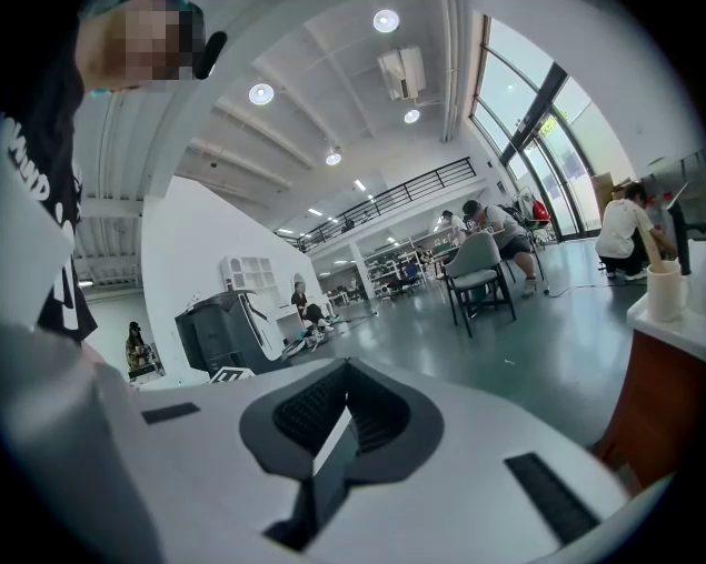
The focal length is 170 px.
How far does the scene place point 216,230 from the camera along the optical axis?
2.515m

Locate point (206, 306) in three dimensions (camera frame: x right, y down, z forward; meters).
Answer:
(-1.309, 0.231, 1.211)

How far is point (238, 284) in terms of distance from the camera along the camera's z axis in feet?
8.238

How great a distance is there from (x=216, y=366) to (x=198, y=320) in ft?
1.483

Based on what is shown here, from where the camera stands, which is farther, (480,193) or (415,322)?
(480,193)

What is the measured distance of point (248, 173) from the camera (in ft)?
16.899

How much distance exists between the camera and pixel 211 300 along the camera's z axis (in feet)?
4.093

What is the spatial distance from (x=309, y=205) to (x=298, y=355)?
21.526ft

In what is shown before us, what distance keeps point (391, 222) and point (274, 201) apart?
5631 mm

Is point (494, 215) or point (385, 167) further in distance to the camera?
point (385, 167)

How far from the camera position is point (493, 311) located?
4.731 feet

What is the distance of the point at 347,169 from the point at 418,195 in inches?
124.64

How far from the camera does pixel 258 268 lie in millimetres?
3030

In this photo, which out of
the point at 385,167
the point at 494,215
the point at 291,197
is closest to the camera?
the point at 494,215

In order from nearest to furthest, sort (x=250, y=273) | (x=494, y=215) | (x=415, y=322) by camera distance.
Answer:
(x=494, y=215) < (x=415, y=322) < (x=250, y=273)

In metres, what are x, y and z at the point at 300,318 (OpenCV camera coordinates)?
(-1.005, 0.699, 3.120)

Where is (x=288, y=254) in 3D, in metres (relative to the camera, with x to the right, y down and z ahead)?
(-1.685, -0.709, 4.187)

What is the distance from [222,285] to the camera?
93.54 inches

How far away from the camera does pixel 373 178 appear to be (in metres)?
6.581

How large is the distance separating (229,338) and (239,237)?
2.583 meters

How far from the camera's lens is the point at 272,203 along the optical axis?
7125mm

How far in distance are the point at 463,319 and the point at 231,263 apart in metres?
3.476

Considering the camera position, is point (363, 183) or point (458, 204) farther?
point (363, 183)
